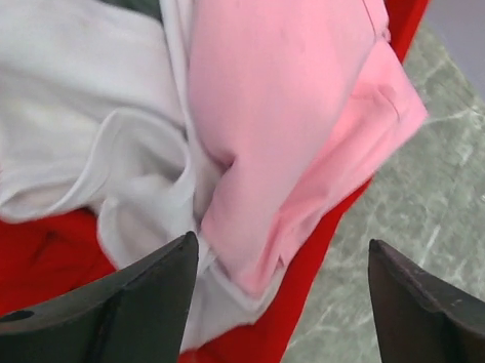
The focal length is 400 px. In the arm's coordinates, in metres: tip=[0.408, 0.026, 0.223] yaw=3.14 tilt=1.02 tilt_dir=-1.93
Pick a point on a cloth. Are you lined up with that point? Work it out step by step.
Cloth: pixel (293, 68)
Spot straight below the gripper: (207, 233)
Error right in the image ≈ 0.033 m
Error up in the image ≈ 0.090 m
Image right, in the arm's axes = (cos(yaw), sin(yaw)) = (cos(3.14), sin(3.14)) = (-1.000, 0.002)
Image up, in the arm's axes = (-sin(yaw), cos(yaw)) = (-0.002, -1.000)
Move = error right × image right + error up × image up = 0.033 × (-1.000, 0.002) + 0.090 × (-0.002, -1.000) = (-0.033, -0.090) m
Target = tip + move = (0.408, 0.026) + (-0.033, -0.090) = (0.375, -0.064) m
Distance to move = √((-0.033)² + (-0.090)²) = 0.096 m
Lined up (within 0.02 m)? 0.096 ≥ 0.02, so no
